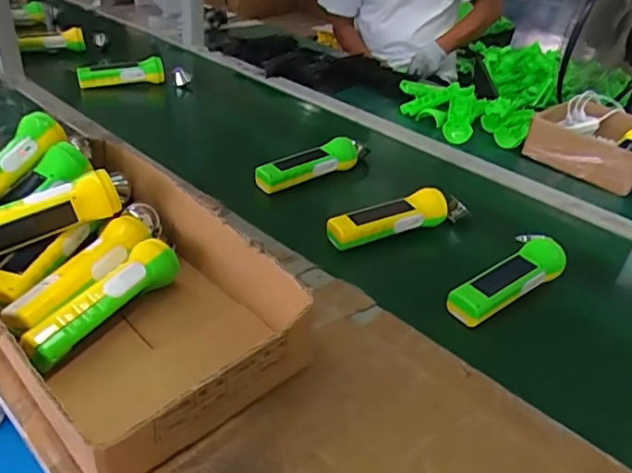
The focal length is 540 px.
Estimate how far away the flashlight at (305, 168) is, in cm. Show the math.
Edges: (256, 185), (364, 145)
Actual span ~ 17.8 cm
Span in pixels = sqrt((364 - 256)**2 + (185 - 145)**2) = 115 px
Distance from the camera = focal length * actual span / span in pixels = 540 * 17.8 / 115 = 83.6 cm
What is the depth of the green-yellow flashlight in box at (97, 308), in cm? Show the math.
Edges: (27, 355), (173, 250)
Actual span ~ 17.2 cm
Span in pixels = sqrt((173 - 27)**2 + (355 - 250)**2) = 180 px
Distance from the camera = focal length * actual span / span in pixels = 540 * 17.2 / 180 = 51.6 cm
